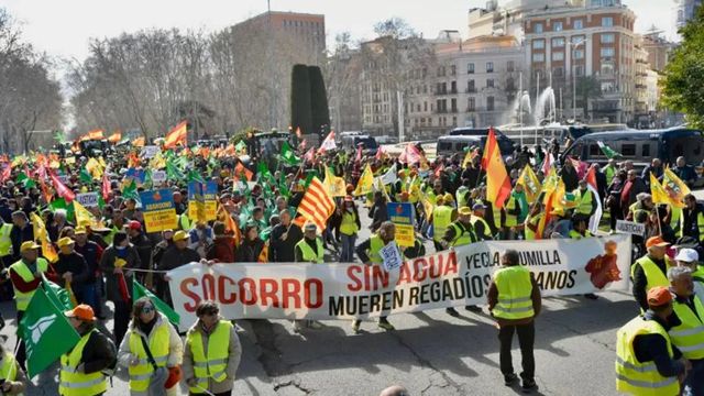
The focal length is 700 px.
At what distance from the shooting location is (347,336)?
898 centimetres

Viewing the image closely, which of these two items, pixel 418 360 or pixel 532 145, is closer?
pixel 418 360

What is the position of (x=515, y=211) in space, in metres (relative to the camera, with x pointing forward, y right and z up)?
(13.35, 3.13, -0.26)

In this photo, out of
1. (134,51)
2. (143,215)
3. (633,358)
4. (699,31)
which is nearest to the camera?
(633,358)

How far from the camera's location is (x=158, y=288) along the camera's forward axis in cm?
930

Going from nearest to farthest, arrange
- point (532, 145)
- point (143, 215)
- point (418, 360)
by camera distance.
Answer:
point (418, 360) → point (143, 215) → point (532, 145)

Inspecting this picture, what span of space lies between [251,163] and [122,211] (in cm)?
2072

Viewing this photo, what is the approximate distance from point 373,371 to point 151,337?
284 cm

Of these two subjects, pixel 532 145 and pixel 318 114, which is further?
pixel 318 114

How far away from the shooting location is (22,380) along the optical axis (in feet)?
18.6

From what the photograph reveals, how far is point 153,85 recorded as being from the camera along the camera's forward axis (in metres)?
76.4

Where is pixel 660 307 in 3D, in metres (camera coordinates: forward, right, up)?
(5.14, 2.27, -0.81)

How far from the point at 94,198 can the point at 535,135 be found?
111 feet

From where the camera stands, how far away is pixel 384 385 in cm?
733

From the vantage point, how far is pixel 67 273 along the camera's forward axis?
869cm

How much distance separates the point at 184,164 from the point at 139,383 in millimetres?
20059

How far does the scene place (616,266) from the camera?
9875 millimetres

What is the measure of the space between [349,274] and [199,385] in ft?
11.3

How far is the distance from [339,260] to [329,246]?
6.27 ft

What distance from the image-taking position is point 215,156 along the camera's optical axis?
3303 cm

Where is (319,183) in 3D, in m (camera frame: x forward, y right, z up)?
(10.70, -0.50, 0.23)

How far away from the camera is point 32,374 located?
5.75m

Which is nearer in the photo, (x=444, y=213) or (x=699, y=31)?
(x=444, y=213)
